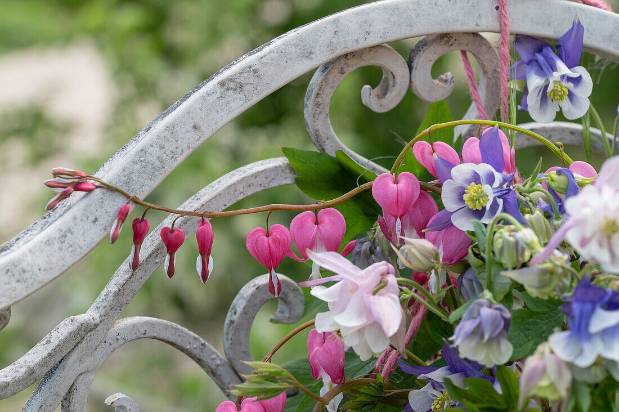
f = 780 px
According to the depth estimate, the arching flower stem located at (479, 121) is 49.1 cm from the camera.
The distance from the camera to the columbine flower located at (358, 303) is 42.6 cm.
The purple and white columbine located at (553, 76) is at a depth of 54.8 cm.
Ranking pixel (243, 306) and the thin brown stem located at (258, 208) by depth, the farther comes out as pixel (243, 306).
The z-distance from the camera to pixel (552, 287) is 39.6 cm.
